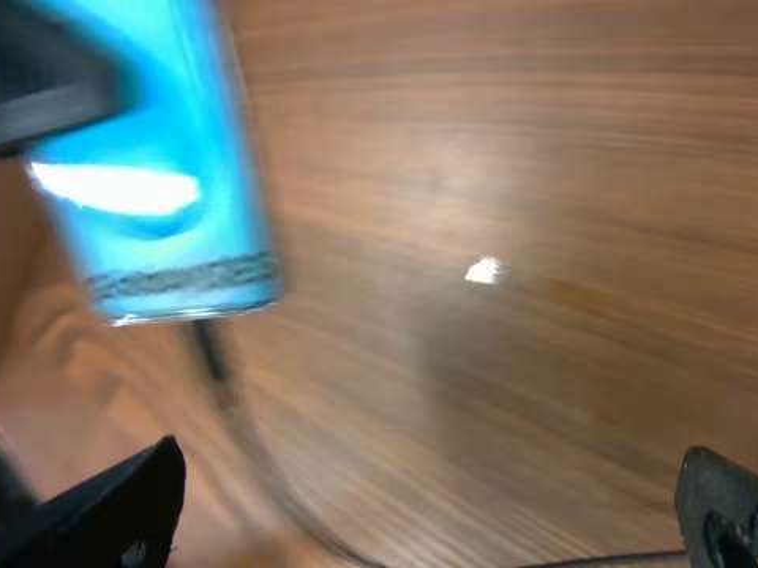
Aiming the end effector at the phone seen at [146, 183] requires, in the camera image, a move up.
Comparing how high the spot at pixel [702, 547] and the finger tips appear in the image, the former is lower.
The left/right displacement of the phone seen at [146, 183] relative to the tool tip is 8 cm to the left.
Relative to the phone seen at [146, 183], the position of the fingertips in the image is lower.
